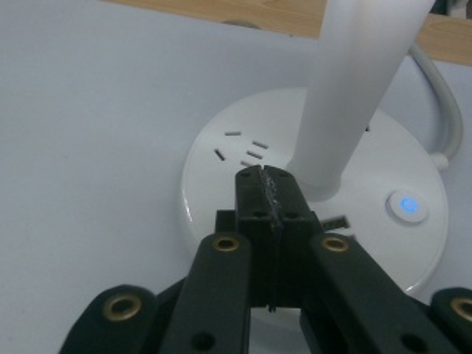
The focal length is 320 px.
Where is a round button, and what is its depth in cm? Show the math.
Pixel: (406, 208)
Endpoints: (387, 207), (427, 207)
Size in the image = 427 - 387 = 40 px
True size ≈ 1.7 cm
Depth = focal length · true size / size in the image = 320 · 1.7 / 40 = 13.6 cm
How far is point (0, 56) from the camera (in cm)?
23.4
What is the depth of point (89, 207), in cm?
16.9
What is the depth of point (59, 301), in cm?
14.4
